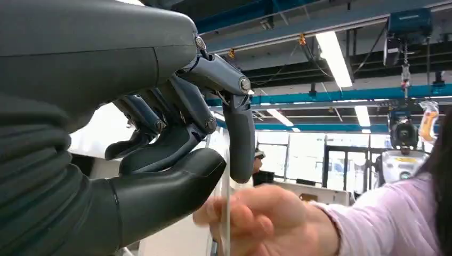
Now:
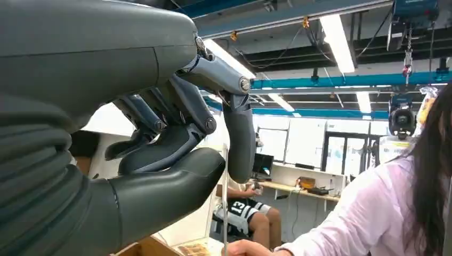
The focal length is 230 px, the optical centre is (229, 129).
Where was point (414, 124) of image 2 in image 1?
[417, 138]
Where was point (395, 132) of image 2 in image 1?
[398, 147]
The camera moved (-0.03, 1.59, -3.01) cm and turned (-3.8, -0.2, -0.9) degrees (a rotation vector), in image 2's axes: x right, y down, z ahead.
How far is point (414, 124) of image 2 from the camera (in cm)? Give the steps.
Same point in image 1: (417, 138)
Lens distortion: small
Corrected for the turn = (417, 138) rotated by (3.8, 0.2, 0.9) degrees = (418, 126)
Disparity in x = 418 − 414 = 4 px, too small to triangulate
Depth ≈ 169.9 cm
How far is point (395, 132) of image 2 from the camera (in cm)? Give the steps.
Same point in image 1: (398, 147)
Lens distortion: small
Corrected for the turn = (398, 147) rotated by (3.8, 0.2, 0.9) degrees = (398, 134)
Disparity in x = 398 − 395 = 3 px, too small to triangulate
Depth ≈ 172.9 cm
